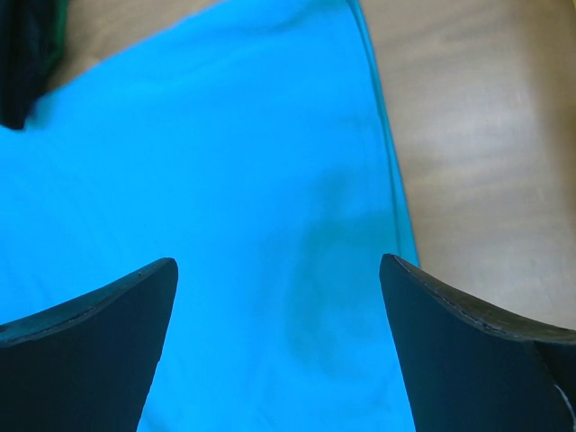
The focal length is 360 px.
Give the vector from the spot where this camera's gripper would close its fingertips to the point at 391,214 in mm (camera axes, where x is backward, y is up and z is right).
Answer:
(-90, 22, 73)

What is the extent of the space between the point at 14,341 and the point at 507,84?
25.0 cm

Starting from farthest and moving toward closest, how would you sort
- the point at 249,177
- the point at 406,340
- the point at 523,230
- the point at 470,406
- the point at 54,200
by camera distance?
the point at 54,200, the point at 249,177, the point at 523,230, the point at 406,340, the point at 470,406

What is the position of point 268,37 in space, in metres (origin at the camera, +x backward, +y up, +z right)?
(-0.246, 0.126, -0.015)

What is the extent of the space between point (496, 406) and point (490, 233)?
179 millimetres

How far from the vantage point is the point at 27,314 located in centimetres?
36.7

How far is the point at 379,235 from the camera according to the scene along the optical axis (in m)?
0.243

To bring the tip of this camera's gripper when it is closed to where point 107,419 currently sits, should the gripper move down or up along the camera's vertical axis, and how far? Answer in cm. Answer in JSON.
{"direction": "down", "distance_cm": 3.4}

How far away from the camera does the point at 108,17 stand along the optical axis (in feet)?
0.941

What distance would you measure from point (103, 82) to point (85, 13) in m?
0.058

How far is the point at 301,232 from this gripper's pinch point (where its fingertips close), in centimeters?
11.3

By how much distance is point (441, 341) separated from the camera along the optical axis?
3.56 inches

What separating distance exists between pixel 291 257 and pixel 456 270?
0.113 m

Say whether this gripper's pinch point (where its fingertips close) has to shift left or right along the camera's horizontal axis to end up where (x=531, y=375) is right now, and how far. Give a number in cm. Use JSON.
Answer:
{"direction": "right", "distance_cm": 4.4}

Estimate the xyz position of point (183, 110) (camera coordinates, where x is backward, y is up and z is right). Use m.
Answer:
(-0.277, 0.085, -0.083)

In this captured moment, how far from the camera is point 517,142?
21.0 centimetres

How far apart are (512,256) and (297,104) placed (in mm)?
171

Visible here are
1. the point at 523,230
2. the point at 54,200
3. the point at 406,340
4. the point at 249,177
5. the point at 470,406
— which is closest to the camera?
the point at 470,406

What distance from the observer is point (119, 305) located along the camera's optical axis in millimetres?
99

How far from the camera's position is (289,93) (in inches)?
9.78

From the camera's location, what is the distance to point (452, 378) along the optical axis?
3.35 inches

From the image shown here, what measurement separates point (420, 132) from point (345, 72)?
63mm

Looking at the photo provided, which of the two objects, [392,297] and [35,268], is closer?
[392,297]

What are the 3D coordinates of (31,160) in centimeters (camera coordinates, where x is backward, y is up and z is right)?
(-33.5, 5.5, -24.7)

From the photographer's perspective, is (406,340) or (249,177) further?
(249,177)

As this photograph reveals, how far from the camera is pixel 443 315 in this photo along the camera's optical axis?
89 mm

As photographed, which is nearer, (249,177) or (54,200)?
(249,177)
